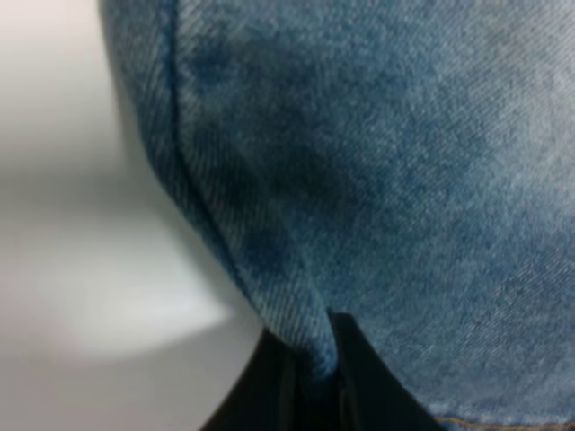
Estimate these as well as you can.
Distance of the point at [4, 319] from the lens?
[A] 7.9 cm
[B] 11.5 cm
[C] 5.4 cm
[D] 16.8 cm
Answer: B
Could you tell me how far apart the point at [35, 223] and the point at [207, 343] really are?
[A] 2.0 cm
[B] 3.2 cm
[C] 5.0 cm
Answer: C
How much distance separates the camera from the point at [473, 158]?
[A] 3.8 cm
[B] 2.2 cm
[C] 6.6 cm
[D] 11.4 cm
Answer: D
Could you estimate how far the point at [207, 343] is from the camera?
[A] 13.3 cm
[B] 63.3 cm
[C] 137.8 cm
[D] 29.1 cm
Answer: A
the camera and the point at [235, 74] more than 7 cm apart?
[A] No
[B] Yes
Answer: B
please estimate depth for the point at [137, 207]
[A] 5.7 cm
[B] 10.9 cm
Answer: B
Tell me the distance from the viewpoint to the point at [35, 223].
[A] 5.3 cm
[B] 21.1 cm
[C] 10.6 cm
[D] 2.6 cm
Answer: C
depth of the point at [87, 415]
[A] 25.9 cm
[B] 7.1 cm
[C] 13.6 cm
Answer: C
